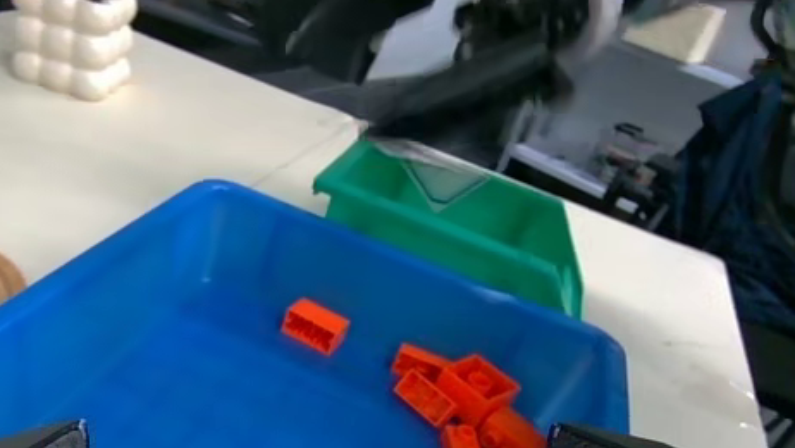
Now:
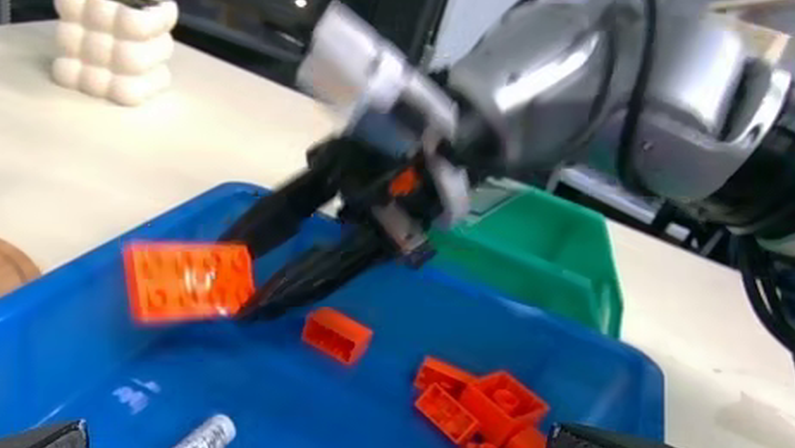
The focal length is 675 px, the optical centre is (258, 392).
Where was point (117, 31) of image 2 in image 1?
[78, 25]
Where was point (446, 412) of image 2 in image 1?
[424, 396]
